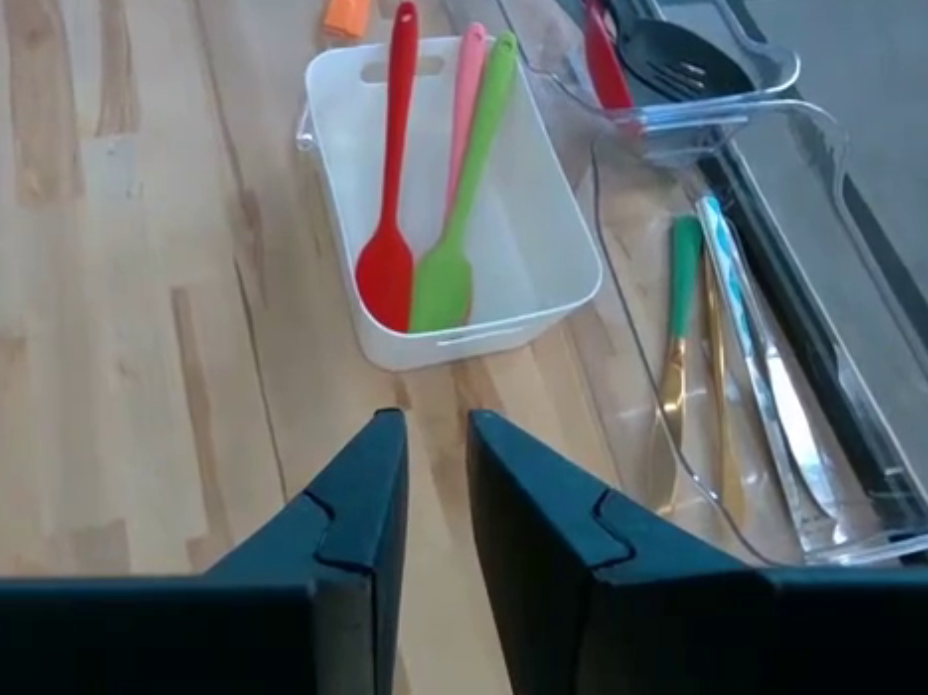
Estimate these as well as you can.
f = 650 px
Can you tell me which way the gripper should slide sideways to line up with the red spoon at pixel (384, 265)?
Left.

Determine whether a 69cm forward translation of the gripper moves the fingertips beyond the point level with the red spoon at pixel (384, 265). Answer yes or no.
Yes.

Measured directly from the gripper's fingertips, is the green spatula at pixel (442, 275) more than 13cm away? Answer yes or no.
Yes.

